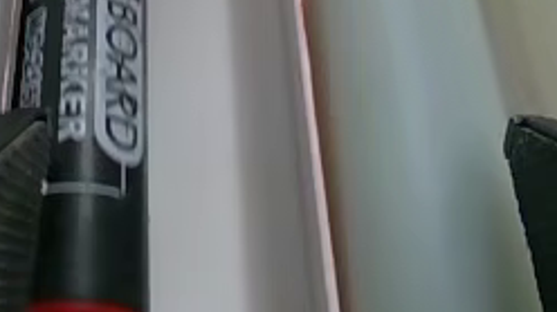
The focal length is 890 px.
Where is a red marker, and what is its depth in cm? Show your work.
Pixel: (79, 32)
Edge pixels: (25, 38), (146, 37)
Span in pixels = sqrt((146 - 25)**2 + (38 - 37)**2) = 121 px
Physical span ~ 1.6 cm
Depth = focal length * physical span / span in pixels = 890 * 1.6 / 121 = 11.8 cm
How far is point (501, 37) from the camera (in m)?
0.128
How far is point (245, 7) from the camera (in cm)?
13.0
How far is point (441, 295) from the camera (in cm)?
9.4
